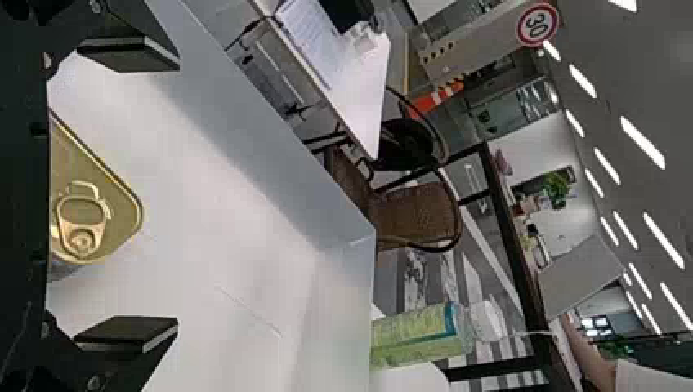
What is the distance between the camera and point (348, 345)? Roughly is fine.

About 32 centimetres.

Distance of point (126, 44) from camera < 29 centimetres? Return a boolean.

True

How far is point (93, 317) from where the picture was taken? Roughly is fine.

About 22 centimetres.

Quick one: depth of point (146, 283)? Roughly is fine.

About 25 centimetres.

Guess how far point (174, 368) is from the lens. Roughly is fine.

About 25 centimetres.

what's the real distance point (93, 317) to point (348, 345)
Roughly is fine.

About 20 centimetres.

